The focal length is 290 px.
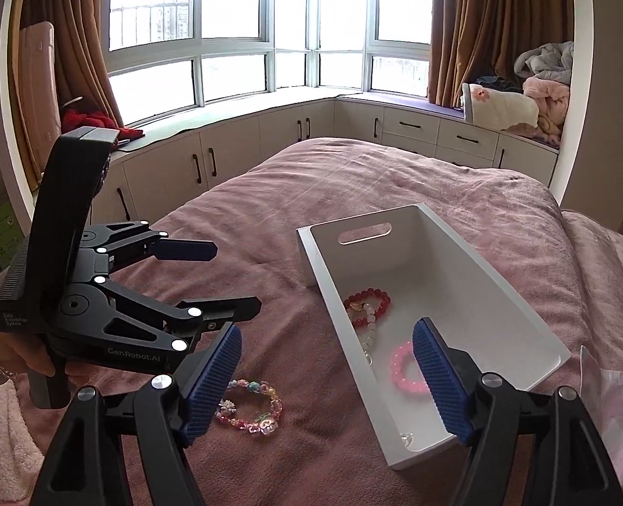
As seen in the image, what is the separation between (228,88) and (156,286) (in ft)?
5.963

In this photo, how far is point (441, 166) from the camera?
69.8 cm

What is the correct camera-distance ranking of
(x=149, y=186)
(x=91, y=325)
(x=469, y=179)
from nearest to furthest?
(x=91, y=325), (x=469, y=179), (x=149, y=186)

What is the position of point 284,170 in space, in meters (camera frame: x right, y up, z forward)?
(-0.071, 0.213, 0.713)

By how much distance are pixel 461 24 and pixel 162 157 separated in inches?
76.21

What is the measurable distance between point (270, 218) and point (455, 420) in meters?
0.494

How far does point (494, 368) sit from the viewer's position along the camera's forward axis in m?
0.257

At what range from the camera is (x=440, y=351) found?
0.310ft

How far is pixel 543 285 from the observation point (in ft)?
0.972

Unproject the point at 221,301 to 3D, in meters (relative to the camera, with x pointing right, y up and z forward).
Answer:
(-0.053, -0.029, 0.160)

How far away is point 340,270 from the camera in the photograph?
0.410 metres

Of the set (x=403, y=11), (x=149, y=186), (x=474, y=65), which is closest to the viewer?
(x=149, y=186)

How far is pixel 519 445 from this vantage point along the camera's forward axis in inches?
6.71

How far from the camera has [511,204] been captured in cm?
48.3

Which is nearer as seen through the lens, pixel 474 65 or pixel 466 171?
pixel 466 171

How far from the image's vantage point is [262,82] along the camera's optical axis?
1931 millimetres

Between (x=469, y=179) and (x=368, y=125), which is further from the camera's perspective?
(x=368, y=125)

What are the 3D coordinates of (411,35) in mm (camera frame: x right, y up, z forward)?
(748, 1680, 1625)

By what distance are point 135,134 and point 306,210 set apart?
92.8 centimetres

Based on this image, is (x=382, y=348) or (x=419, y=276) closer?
(x=382, y=348)

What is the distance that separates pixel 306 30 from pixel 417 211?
2.534 meters

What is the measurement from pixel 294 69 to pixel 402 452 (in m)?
2.667

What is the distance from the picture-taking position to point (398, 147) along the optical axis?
1.622 metres
